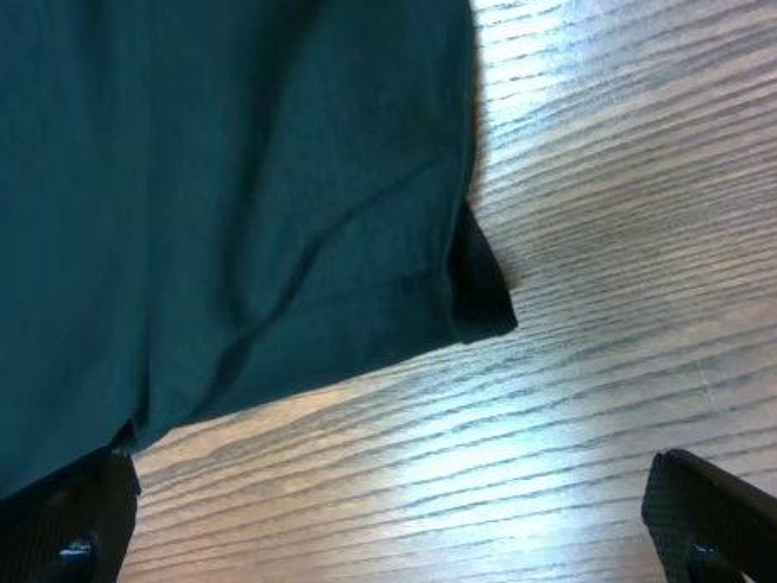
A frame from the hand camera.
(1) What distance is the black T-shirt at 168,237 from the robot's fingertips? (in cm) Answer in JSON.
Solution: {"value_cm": 18.7}
